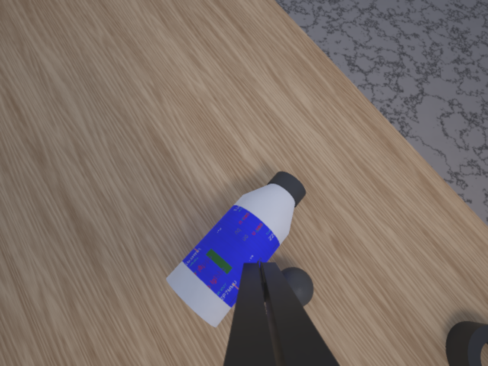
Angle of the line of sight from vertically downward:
22°
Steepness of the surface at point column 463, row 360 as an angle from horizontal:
90°
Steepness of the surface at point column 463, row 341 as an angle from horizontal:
90°
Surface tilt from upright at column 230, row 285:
58°
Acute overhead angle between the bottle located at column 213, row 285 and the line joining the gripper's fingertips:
49°
